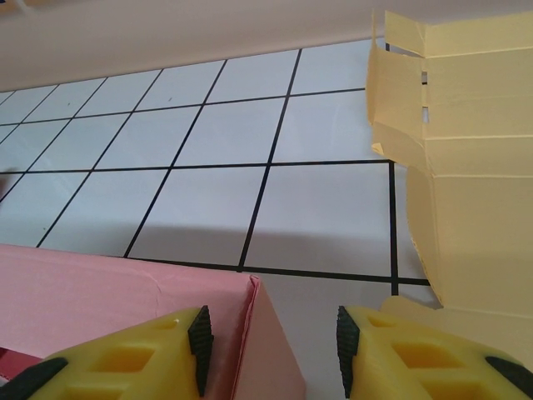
finger alignment to the yellow cardboard sheet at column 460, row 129 ... 147 mm to the right; 11 mm up
the pink paper box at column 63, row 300 side relative to gripper (left/right) ... left
camera-to-pink paper box distance ... 116 mm
